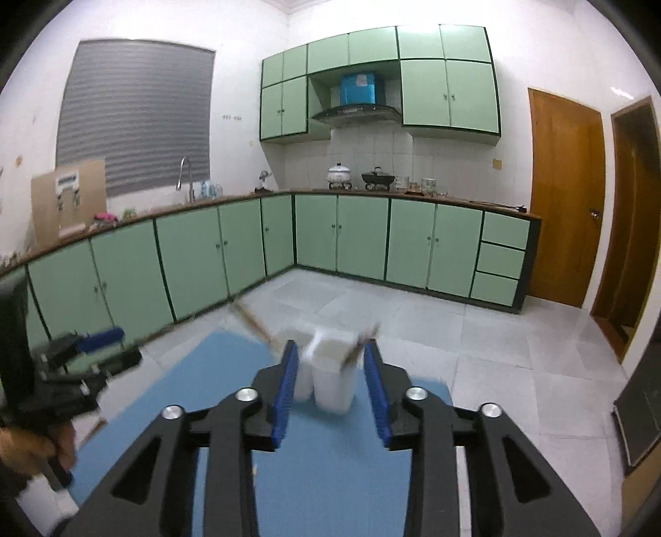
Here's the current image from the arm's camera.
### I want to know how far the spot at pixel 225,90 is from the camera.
181.8 centimeters

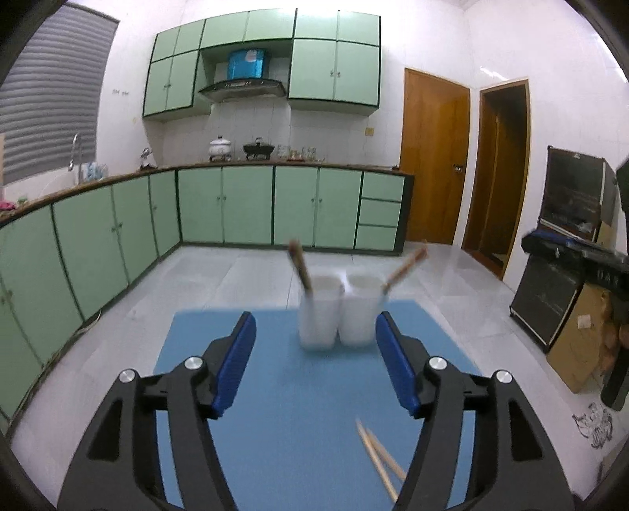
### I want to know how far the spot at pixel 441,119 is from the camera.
217.1 centimeters

